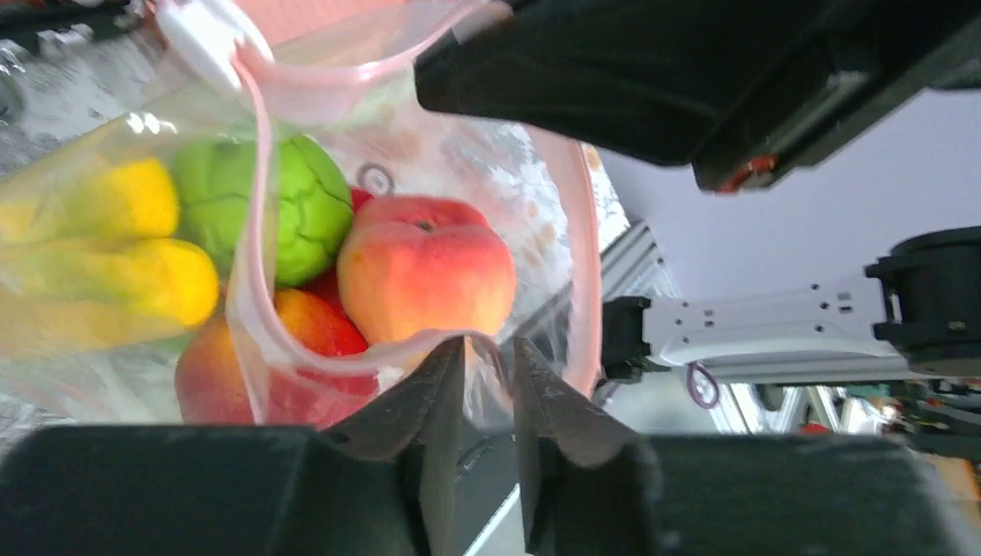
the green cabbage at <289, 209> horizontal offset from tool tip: left 3.0in
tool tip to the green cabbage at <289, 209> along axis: 2.5in
